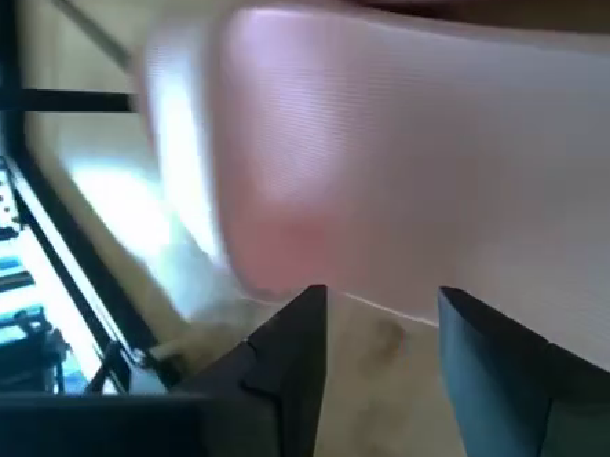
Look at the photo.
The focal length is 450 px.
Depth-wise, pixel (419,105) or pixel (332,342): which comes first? Pixel (419,105).
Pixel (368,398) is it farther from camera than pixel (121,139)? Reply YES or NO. NO.
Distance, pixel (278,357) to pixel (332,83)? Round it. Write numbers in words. Eleven centimetres.
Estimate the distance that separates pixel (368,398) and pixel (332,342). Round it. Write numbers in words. Three centimetres.
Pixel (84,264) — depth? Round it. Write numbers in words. Thirty-nine centimetres.
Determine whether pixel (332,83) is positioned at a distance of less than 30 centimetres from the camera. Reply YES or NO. YES.
